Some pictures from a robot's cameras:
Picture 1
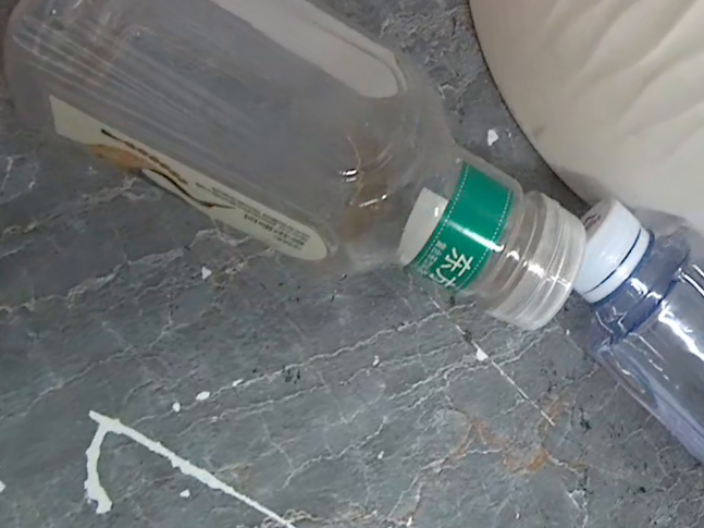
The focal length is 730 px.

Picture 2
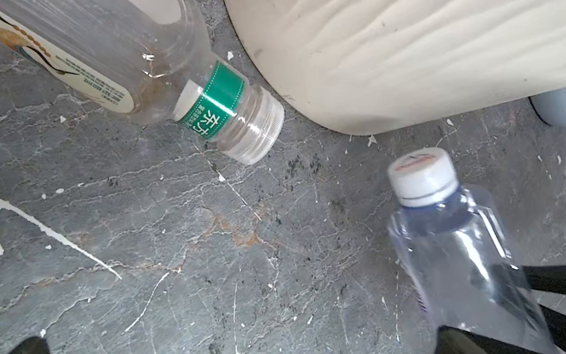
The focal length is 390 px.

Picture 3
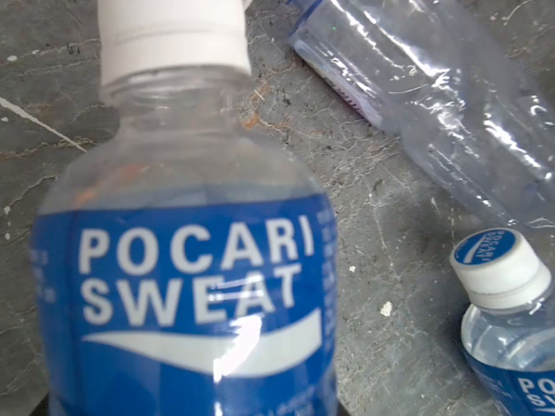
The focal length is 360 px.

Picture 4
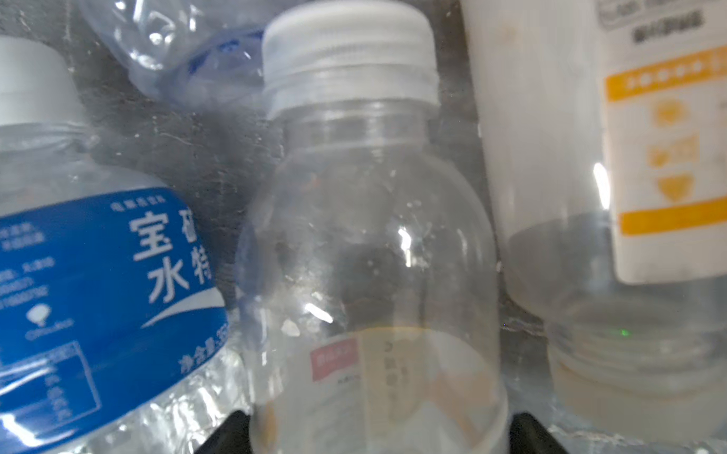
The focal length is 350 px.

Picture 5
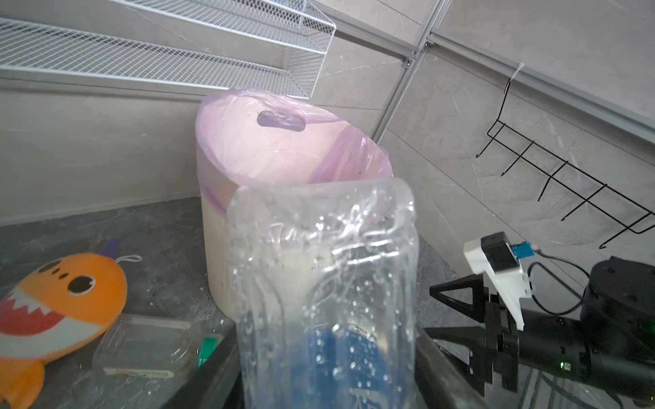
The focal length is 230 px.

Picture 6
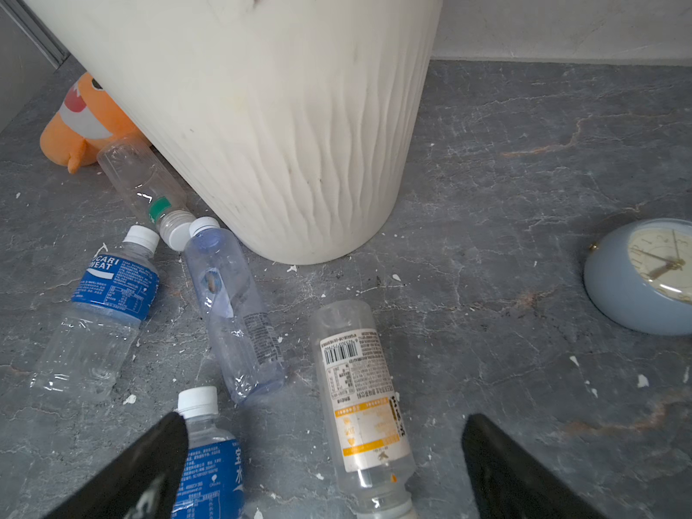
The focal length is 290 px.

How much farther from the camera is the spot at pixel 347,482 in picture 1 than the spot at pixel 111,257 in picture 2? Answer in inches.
1.8

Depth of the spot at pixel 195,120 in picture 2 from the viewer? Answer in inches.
7.6

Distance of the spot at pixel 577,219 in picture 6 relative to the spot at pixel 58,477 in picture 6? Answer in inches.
21.7

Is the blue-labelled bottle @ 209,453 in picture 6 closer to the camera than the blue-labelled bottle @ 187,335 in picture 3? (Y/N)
N

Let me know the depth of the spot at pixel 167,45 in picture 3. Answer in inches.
2.4

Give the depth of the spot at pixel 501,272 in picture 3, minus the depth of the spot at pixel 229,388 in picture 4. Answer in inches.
1.7

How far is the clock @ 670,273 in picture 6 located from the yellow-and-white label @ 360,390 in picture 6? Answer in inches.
9.7

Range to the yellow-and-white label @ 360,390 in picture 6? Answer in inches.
8.2

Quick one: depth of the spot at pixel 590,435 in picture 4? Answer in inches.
5.0

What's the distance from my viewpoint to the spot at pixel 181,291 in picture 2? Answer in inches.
8.4

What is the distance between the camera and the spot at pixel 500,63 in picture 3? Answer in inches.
7.2

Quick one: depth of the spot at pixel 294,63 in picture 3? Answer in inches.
7.7

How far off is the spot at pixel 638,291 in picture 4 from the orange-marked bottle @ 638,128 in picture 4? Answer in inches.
1.1

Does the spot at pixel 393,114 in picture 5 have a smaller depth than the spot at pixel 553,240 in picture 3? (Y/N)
N

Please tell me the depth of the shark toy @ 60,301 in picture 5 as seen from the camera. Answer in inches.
10.4

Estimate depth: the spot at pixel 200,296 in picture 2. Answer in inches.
8.7

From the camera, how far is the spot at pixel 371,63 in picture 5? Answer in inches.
25.9

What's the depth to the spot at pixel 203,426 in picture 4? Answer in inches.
5.6

